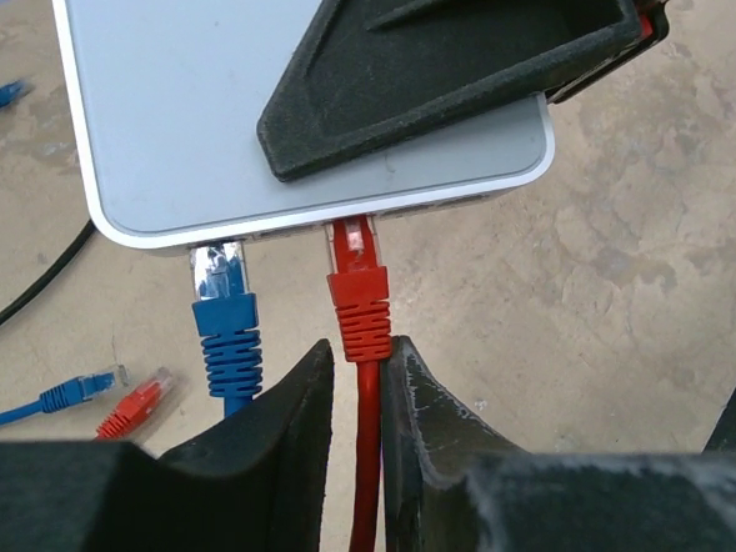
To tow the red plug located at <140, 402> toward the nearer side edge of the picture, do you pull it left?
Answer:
Yes.
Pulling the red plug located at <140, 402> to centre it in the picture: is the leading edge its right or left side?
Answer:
Right.
